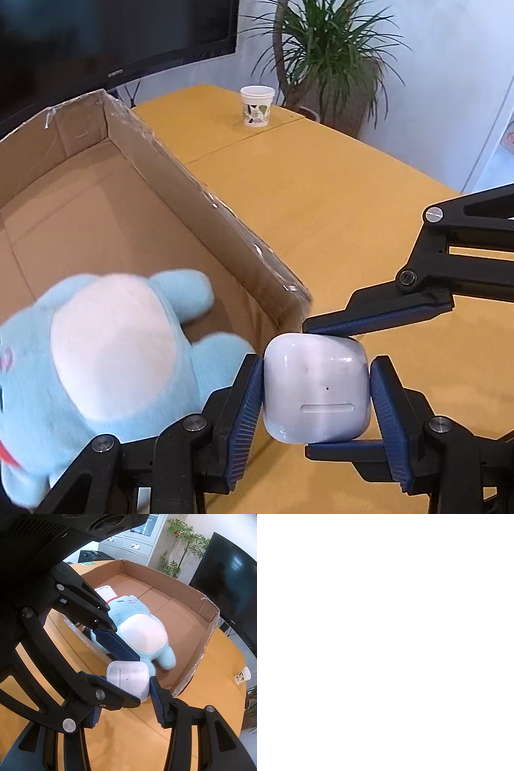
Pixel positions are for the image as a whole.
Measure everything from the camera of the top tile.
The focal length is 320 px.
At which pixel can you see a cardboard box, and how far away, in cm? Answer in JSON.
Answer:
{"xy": [209, 207], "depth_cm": 25.2}

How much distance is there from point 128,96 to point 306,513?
1292mm

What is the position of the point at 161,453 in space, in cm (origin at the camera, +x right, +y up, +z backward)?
(-2.5, -4.7, -6.5)

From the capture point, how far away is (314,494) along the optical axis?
20.8 cm

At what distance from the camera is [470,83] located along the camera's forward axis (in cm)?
120.3

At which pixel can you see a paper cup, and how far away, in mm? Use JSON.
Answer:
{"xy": [257, 105], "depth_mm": 600}

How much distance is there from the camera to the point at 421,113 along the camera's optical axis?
1.462 metres

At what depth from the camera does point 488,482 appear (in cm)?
4.8

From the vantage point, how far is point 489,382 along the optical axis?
259mm

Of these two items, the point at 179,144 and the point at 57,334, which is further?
the point at 179,144

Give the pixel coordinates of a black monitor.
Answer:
[96, 22]

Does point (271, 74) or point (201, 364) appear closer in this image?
point (201, 364)

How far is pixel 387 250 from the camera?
39.8cm

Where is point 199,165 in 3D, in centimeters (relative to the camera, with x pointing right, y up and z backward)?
(-10.1, 15.7, -52.9)

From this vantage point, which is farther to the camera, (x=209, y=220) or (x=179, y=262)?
(x=179, y=262)

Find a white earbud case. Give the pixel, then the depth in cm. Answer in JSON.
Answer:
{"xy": [317, 389], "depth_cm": 11.2}

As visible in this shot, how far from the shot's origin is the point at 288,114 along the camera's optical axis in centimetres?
69.2

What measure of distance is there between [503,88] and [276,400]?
1.828m

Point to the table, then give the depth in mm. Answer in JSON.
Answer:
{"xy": [363, 222], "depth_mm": 434}

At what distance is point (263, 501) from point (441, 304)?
22.2cm

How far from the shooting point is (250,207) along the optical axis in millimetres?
450

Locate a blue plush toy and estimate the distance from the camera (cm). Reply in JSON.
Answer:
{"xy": [107, 361], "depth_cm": 16.9}

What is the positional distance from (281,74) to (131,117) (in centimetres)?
134.1
